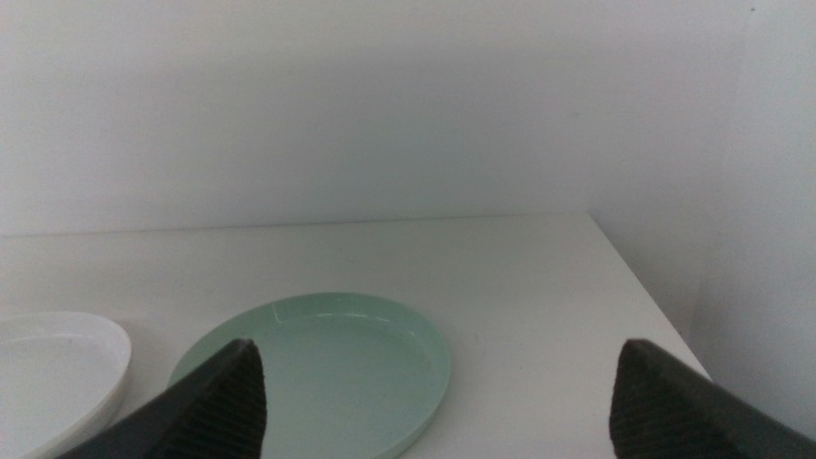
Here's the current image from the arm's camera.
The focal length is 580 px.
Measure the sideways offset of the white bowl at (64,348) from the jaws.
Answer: That's 271 mm left.
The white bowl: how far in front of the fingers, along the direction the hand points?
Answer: About 283 mm.
